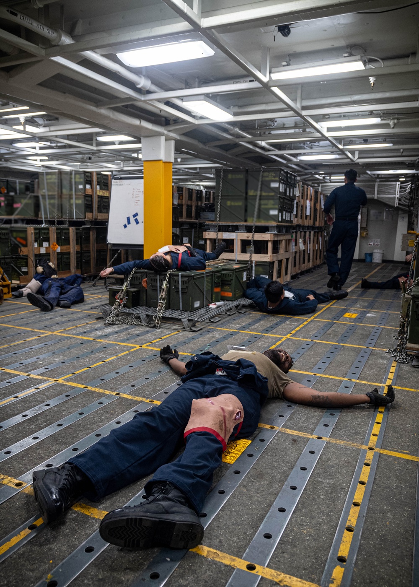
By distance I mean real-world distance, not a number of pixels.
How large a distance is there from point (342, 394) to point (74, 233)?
400 inches

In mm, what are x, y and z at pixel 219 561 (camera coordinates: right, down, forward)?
(51, 1379, 2170)

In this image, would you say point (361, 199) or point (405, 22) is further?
point (361, 199)

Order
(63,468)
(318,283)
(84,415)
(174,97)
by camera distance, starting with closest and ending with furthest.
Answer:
1. (63,468)
2. (84,415)
3. (174,97)
4. (318,283)

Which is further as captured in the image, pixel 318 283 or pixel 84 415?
pixel 318 283

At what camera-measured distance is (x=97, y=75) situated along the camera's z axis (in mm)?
6406

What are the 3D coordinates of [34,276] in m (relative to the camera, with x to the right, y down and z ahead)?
(-4.00, -0.38, 9.66)

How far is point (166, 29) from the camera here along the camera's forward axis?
479 centimetres

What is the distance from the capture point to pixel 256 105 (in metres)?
9.14

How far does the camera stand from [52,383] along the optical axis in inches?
185

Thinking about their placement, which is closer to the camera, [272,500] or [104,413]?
[272,500]

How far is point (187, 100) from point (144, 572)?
7.82 metres

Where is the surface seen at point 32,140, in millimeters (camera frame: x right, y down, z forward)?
(-5463, -4726, 13016)

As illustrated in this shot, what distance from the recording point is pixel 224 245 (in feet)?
35.1

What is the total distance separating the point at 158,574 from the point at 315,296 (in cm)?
825

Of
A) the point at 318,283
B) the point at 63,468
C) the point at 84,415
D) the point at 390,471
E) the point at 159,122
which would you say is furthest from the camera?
the point at 318,283

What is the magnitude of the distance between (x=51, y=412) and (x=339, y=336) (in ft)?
15.9

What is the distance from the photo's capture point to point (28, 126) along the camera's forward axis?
11195 millimetres

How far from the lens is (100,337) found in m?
6.66

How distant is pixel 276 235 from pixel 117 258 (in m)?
5.79

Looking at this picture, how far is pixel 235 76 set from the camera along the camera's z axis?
815cm

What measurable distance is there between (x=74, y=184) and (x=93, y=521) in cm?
1233

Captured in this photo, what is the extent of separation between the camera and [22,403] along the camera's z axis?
4129 mm
